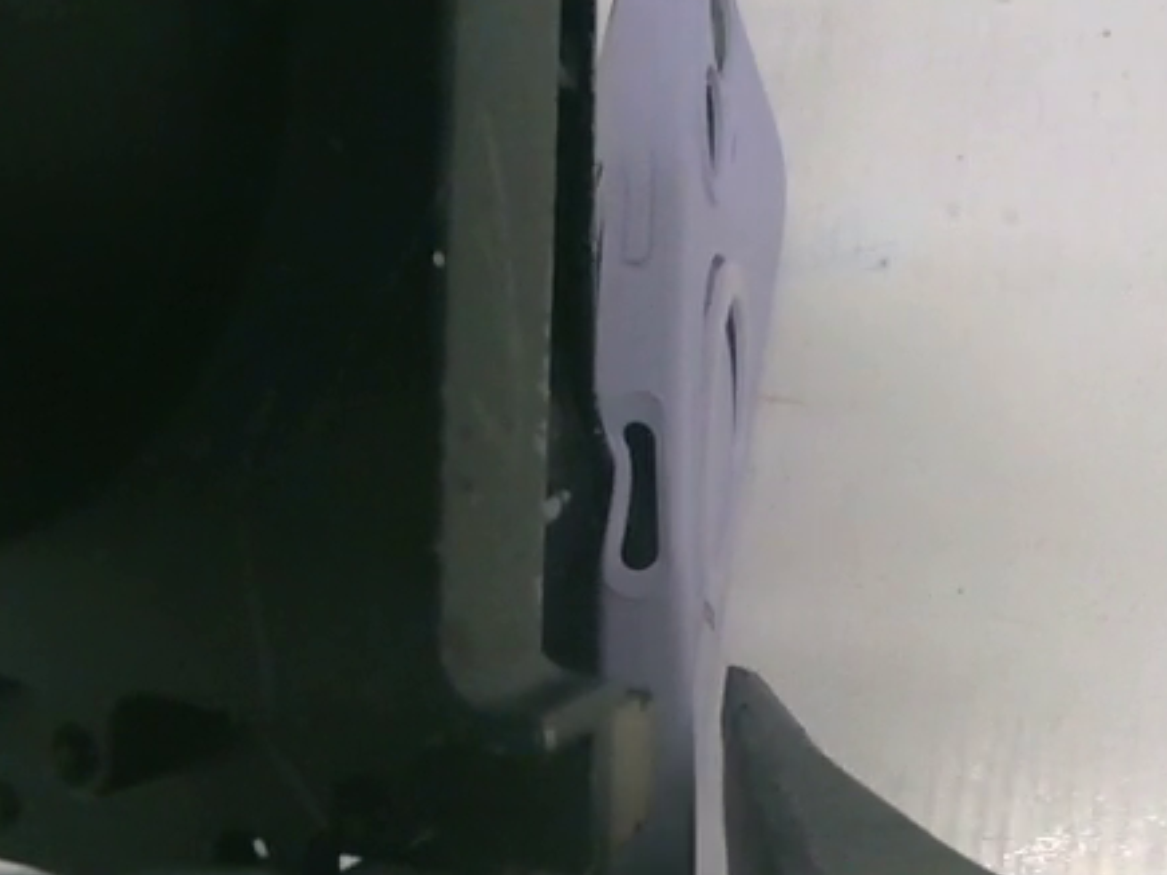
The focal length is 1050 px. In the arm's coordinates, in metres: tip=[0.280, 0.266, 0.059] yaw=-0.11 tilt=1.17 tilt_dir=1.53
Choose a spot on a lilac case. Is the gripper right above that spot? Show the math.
Lilac case: pixel (686, 140)
Going straight down, the gripper lands at: (665, 699)
Gap right in the picture ≈ 0.007 m
Gap up in the picture ≈ 0.077 m
Picture right, in the arm's axes = (cos(yaw), sin(yaw)) = (cos(-0.11), sin(-0.11)) = (0.994, -0.110)
Picture up, in the arm's axes = (-sin(yaw), cos(yaw)) = (0.110, 0.994)
Move = gap right × picture right + gap up × picture up = 0.007 × (0.994, -0.110) + 0.077 × (0.110, 0.994) = (0.015, 0.076) m
New position = tip + move = (0.280, 0.266) + (0.015, 0.076) = (0.295, 0.342) m
Length of the move = √(0.015² + 0.076²) = 0.077 m
Lined up (within 0.02 m)? 0.077 ≥ 0.02, so no
